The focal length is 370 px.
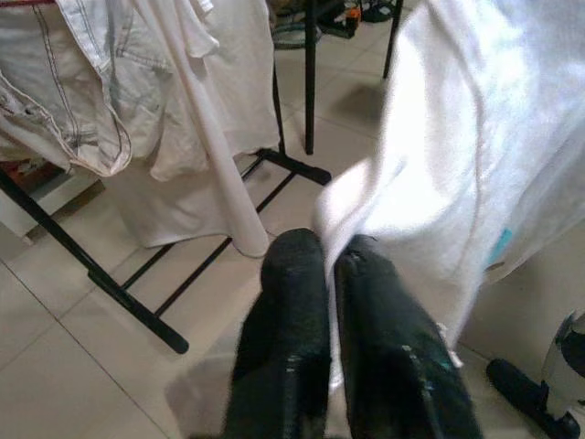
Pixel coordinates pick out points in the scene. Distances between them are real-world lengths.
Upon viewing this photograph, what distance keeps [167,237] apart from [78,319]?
320 mm

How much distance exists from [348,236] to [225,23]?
31.88 inches

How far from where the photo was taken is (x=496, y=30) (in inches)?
4.90

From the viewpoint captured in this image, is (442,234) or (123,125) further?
(123,125)

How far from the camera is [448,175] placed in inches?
4.47

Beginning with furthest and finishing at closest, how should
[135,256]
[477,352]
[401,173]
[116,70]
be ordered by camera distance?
[135,256], [477,352], [116,70], [401,173]

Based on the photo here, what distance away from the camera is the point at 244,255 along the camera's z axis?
3.543ft

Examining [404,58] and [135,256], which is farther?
[135,256]

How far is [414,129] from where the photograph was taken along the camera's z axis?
0.11 m

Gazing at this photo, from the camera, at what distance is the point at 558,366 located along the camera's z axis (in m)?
0.62

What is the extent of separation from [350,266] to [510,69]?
0.10m

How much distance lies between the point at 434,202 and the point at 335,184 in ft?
0.11

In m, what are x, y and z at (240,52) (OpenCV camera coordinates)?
(-0.123, -0.376, 0.822)

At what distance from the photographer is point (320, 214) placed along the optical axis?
92 mm

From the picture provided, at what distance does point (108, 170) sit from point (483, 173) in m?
0.63

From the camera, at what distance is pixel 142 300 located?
1.02 metres

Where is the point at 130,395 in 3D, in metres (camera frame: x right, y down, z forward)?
(-0.396, 0.416, 0.881)

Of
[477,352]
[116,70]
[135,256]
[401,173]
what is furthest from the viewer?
[135,256]

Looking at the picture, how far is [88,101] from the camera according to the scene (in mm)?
639

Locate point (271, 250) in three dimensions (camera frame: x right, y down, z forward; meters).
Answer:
(-0.005, 0.006, 0.082)

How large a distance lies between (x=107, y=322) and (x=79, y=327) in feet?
0.25

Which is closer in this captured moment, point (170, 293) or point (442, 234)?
point (442, 234)

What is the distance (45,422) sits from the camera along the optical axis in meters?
0.87
